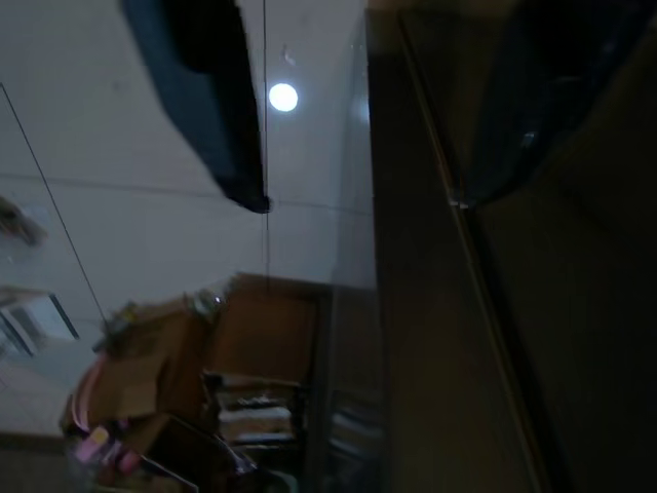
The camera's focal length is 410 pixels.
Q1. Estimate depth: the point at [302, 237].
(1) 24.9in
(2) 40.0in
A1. 2

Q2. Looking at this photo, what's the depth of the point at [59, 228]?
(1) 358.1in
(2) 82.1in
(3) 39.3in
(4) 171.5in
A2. 3

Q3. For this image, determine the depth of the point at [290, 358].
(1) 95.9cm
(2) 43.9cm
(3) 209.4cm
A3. 1

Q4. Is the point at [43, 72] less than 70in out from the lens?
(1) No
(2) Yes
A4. 2

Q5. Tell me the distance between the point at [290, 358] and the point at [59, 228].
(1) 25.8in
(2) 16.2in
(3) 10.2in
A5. 1

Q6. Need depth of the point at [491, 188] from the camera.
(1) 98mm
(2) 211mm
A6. 1

